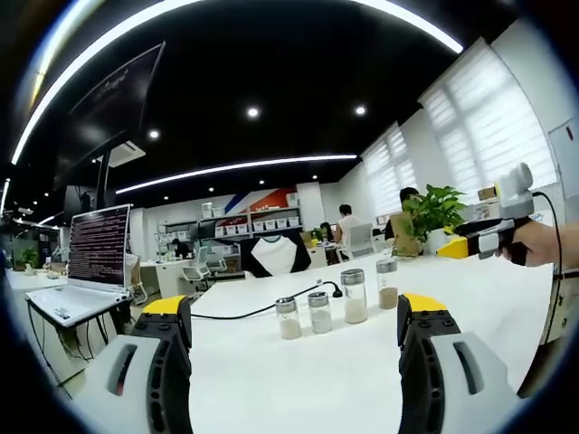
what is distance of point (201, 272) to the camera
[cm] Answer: 282.0 cm
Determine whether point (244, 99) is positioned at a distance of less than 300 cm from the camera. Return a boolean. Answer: true
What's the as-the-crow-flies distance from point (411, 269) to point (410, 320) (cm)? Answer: 73.8 cm
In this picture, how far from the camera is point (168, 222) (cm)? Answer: 480.2 cm
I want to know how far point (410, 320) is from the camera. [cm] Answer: 7.6 cm
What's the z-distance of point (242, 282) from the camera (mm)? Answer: 1018 mm
